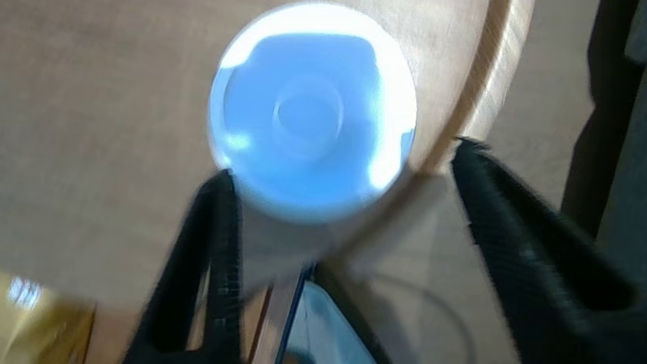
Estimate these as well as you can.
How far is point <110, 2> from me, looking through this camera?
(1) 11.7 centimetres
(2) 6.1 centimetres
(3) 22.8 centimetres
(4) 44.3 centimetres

3

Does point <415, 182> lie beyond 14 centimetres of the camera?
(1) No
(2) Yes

2

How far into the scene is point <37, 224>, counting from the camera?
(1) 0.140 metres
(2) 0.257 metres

2

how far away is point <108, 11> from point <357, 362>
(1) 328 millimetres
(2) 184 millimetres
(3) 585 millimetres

3

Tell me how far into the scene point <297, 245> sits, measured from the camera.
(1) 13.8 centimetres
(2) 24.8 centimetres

2

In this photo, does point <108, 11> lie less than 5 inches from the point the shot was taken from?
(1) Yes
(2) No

2

